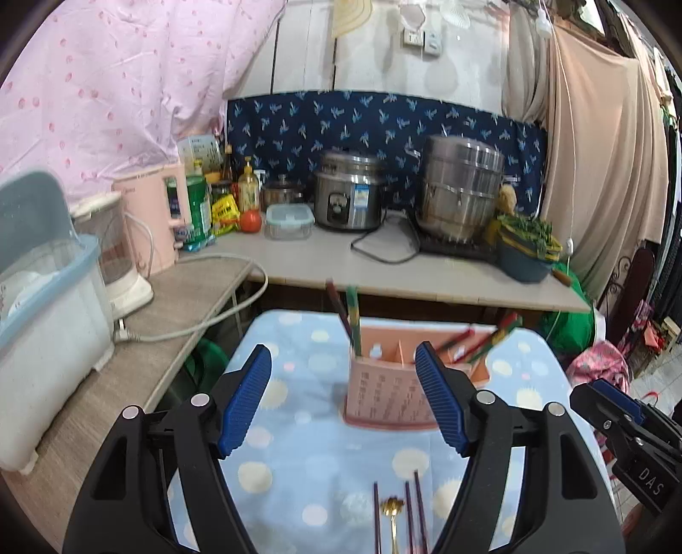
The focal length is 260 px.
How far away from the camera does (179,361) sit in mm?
328

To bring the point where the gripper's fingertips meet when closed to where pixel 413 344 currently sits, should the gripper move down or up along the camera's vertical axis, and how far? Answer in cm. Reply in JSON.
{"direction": "down", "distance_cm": 5.3}

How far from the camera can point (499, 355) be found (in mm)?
454

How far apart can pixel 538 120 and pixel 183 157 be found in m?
1.542

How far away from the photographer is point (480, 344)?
0.245 m

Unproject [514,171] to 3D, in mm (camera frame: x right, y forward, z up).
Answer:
(741, 884, 449)

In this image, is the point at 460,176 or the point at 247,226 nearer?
the point at 460,176

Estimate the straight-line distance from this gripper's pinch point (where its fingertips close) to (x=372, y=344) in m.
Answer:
0.205

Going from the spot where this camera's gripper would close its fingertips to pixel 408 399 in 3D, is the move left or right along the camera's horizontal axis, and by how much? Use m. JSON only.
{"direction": "right", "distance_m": 0.081}

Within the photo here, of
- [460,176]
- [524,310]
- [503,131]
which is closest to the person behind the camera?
[460,176]

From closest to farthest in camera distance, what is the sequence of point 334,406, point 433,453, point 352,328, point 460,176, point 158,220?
point 352,328 → point 433,453 → point 334,406 → point 158,220 → point 460,176

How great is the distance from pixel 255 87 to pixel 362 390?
128.7 cm

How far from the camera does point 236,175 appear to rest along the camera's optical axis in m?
1.025

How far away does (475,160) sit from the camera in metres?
0.627

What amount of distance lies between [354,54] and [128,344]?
50.72 inches

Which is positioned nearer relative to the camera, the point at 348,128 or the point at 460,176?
the point at 460,176

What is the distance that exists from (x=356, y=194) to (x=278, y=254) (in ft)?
1.011

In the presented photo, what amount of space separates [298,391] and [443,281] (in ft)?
1.505

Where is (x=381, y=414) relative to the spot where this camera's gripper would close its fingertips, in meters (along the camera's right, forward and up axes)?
(0.053, 0.181, -0.148)

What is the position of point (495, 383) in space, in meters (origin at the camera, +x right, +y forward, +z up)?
(0.281, 0.390, -0.195)

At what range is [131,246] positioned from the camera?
0.448 m

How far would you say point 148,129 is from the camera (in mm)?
524

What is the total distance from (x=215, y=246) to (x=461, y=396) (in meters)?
0.780

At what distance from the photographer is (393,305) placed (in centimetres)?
69.6

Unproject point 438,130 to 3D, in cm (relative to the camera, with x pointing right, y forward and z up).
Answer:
(39.5, 89.8, 59.6)

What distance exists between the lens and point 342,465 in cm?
27.6

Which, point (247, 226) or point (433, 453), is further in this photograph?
point (247, 226)
